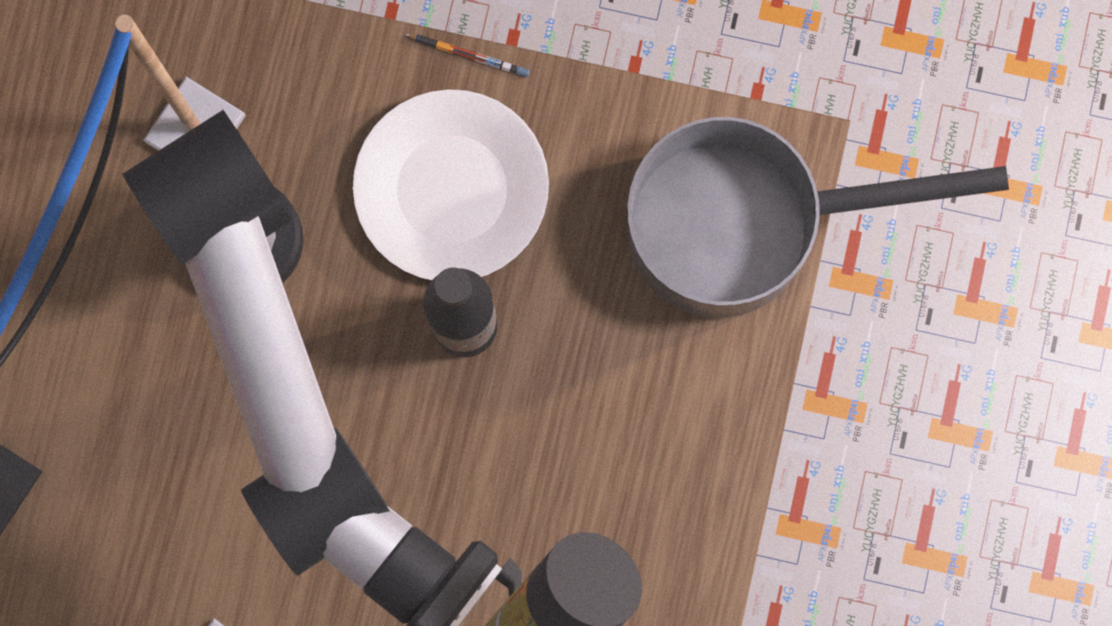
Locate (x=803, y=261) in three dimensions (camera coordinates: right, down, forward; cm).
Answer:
(21.9, -4.5, 222.8)

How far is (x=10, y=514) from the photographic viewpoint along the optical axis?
228.1 centimetres

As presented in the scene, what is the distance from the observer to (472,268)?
230.6cm

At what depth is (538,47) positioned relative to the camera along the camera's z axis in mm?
3271

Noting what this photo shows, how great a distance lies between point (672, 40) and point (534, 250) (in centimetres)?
100.4

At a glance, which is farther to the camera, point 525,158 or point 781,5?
point 781,5

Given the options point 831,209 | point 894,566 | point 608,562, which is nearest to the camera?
point 608,562

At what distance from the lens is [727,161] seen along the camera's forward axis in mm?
2334

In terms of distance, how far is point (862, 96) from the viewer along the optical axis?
3258 mm

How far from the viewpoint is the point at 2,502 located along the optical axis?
2.281 m

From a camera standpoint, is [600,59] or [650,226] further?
[600,59]

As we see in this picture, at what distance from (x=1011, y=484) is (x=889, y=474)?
0.154m

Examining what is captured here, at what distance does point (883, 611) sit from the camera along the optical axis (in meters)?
3.160

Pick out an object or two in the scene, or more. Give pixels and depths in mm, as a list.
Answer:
- plate (450, 184): 2333 mm
- pencil (469, 55): 2348 mm

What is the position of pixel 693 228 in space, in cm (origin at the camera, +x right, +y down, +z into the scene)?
(12.7, -7.8, 232.5)

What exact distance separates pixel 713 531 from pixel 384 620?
1.013 ft

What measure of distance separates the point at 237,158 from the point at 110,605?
621 millimetres

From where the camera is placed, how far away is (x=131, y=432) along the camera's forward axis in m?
2.305
